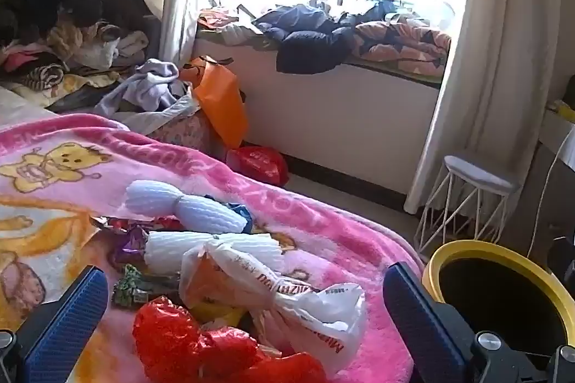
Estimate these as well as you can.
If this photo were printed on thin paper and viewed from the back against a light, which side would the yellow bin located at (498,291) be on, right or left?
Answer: left
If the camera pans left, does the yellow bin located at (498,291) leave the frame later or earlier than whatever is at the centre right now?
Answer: earlier
